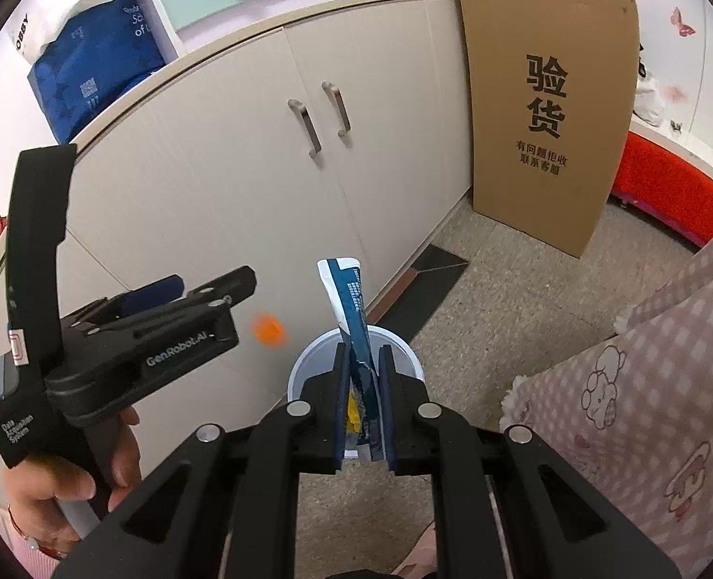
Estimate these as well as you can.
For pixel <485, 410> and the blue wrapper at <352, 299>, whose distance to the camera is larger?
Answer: Pixel <485, 410>
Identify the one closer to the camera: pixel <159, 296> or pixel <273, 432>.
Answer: Pixel <273, 432>
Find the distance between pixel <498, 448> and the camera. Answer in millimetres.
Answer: 66 millimeters
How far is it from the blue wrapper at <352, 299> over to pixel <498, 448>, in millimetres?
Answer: 88 millimeters
